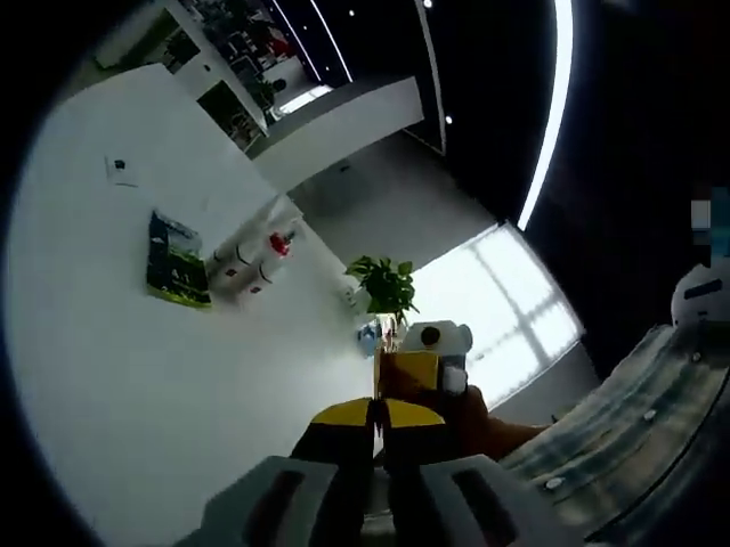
Say which is more distant from the camera: the potted green plant at (386, 284) or pixel (209, 377).
a: pixel (209, 377)
b: the potted green plant at (386, 284)
b

Report the depth value at pixel (483, 311).
a: 150 centimeters
b: 237 centimeters
c: 95 centimeters
d: 60 centimeters
b

What's the depth to pixel (366, 408)?
a: 6 centimeters
b: 10 centimeters
b

Depth to pixel (343, 125), please.
a: 223 centimeters
b: 87 centimeters
c: 54 centimeters
d: 139 centimeters
a

Where along the depth axis is pixel (212, 385), counting from the camera?
a: 23 centimeters
b: 14 centimeters
a

When you look at this photo, can you tell me which of the two, pixel (524, 353) or pixel (353, 259), is positioned farther away from the camera that took it?
a: pixel (524, 353)
b: pixel (353, 259)
b

Could you work out the distance between pixel (353, 259) and the potted green plant at (386, 284)?
a: 179 centimeters
b: 290 centimeters
a

How distant is pixel (483, 311) from pixel (366, 408)?
a: 255 centimeters
b: 122 centimeters
a

